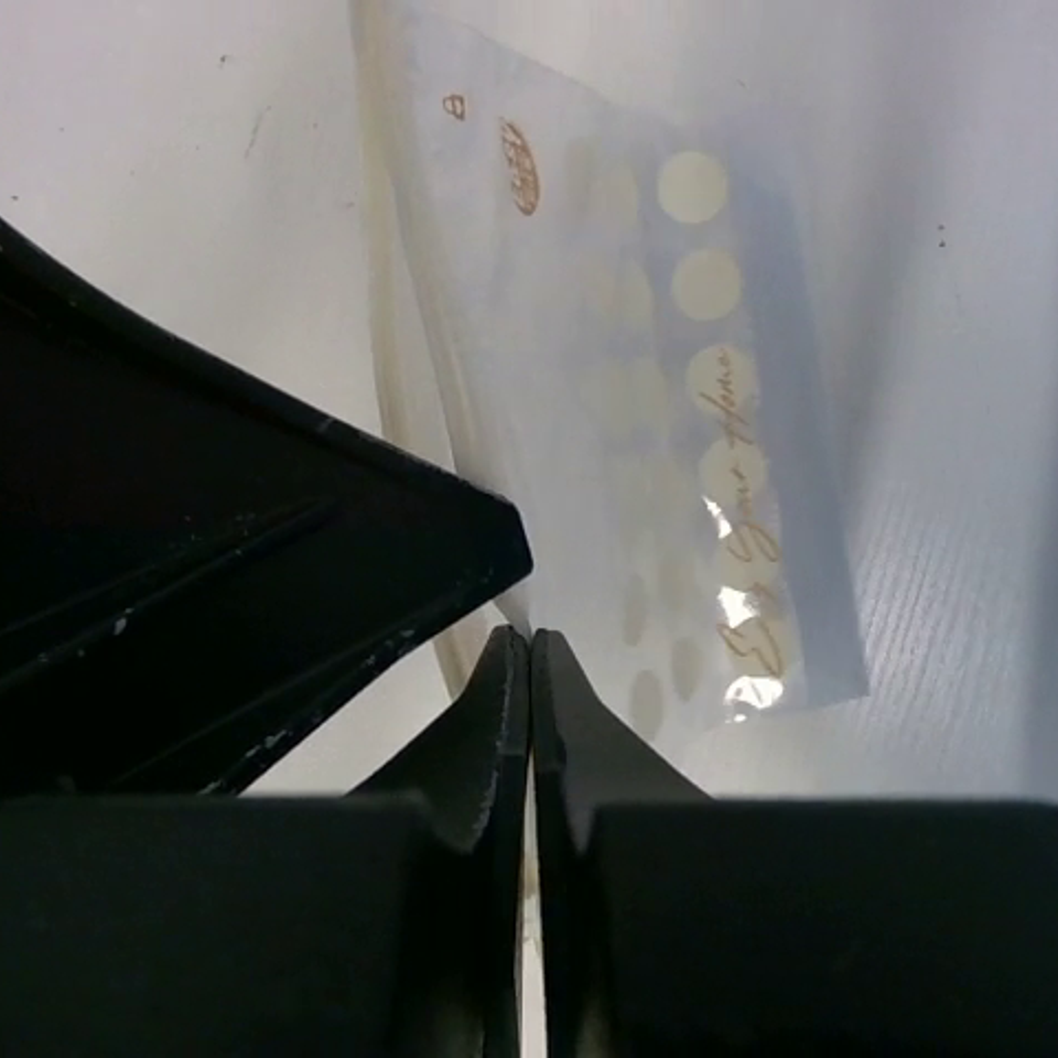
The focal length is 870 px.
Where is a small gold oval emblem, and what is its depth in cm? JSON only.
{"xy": [519, 155], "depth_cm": 26.9}
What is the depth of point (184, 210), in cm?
31.2
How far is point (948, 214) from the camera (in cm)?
23.6
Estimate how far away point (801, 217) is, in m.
0.248
